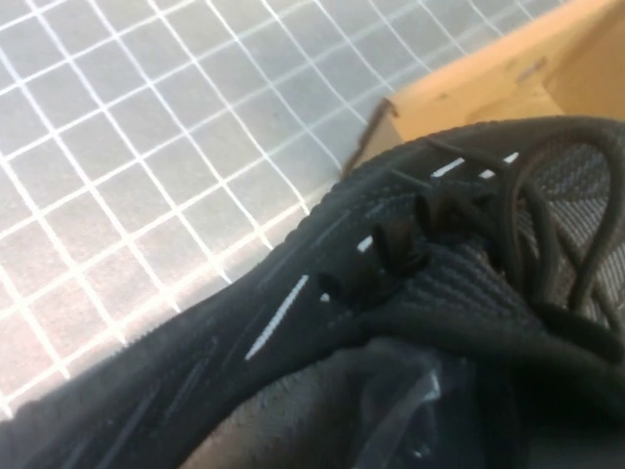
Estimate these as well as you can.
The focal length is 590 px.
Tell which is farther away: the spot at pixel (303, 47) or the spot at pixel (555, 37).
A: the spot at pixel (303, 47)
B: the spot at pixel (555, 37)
A
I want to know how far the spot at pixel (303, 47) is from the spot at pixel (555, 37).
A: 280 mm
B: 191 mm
B
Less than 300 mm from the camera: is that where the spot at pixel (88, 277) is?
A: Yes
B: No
B
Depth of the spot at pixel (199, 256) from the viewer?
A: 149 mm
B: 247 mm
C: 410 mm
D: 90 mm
C
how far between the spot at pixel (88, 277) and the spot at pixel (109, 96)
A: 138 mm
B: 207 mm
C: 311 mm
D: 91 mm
A
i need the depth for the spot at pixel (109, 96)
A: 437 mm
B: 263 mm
A
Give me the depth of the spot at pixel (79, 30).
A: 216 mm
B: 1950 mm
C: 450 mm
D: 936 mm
C
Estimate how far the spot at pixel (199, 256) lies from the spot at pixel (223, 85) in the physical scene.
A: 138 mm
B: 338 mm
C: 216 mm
A
